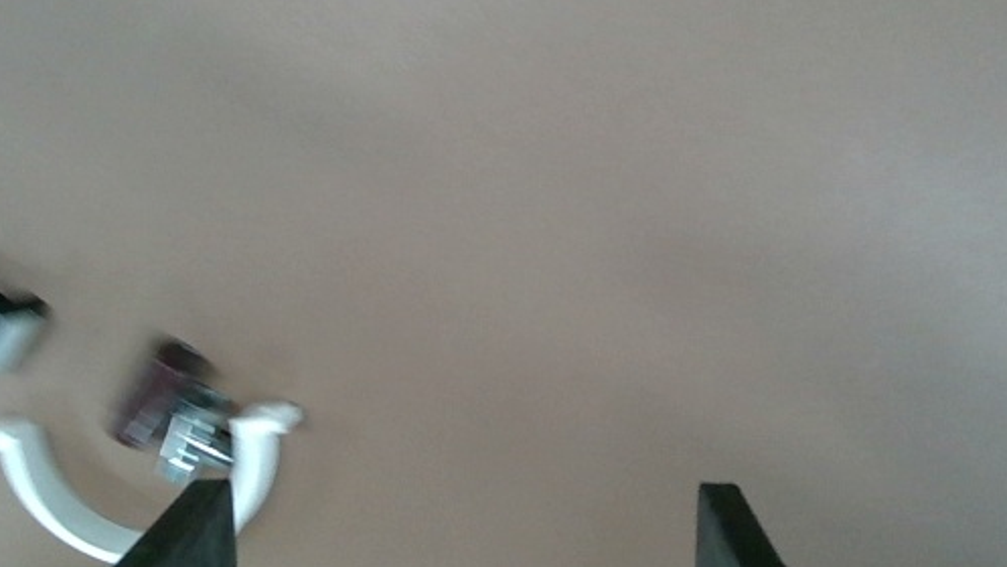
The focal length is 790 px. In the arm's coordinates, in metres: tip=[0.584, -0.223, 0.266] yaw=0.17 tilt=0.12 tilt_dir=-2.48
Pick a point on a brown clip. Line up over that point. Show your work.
Brown clip: at (167, 406)
Where the gripper would land: (549, 270)
Offset right in the image ≈ -0.220 m
Offset up in the image ≈ -0.078 m
Image right, in the arm's axes = (cos(yaw), sin(yaw)) = (cos(0.17), sin(0.17)) = (0.986, 0.169)
Image up, in the arm's axes = (-sin(yaw), cos(yaw)) = (-0.169, 0.986)
Move = offset right × image right + offset up × image up = -0.220 × (0.986, 0.169) + (-0.078) × (-0.169, 0.986) = (-0.204, -0.114) m
New position = tip + move = (0.584, -0.223) + (-0.204, -0.114) = (0.380, -0.337) m
Length of the move = √((-0.204)² + (-0.114)²) = 0.234 m
Lined up already (within 0.02 m)? 0.234 ≥ 0.02, so no
